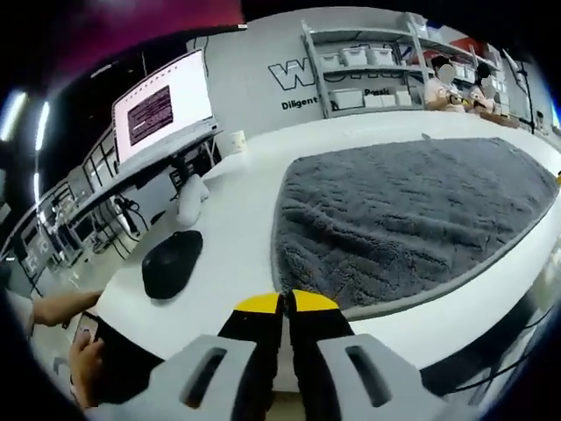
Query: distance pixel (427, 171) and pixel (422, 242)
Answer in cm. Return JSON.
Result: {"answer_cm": 15.3}
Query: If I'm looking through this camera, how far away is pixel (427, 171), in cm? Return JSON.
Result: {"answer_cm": 20.5}
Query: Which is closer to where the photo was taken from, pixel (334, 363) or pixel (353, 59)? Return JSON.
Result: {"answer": "pixel (334, 363)"}
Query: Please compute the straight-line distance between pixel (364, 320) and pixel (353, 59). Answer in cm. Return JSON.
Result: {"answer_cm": 247.3}
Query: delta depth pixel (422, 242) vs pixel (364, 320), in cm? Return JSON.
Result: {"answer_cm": 2.4}
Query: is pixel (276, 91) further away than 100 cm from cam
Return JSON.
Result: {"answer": true}
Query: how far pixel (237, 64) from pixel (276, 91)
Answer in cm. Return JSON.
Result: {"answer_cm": 75.9}
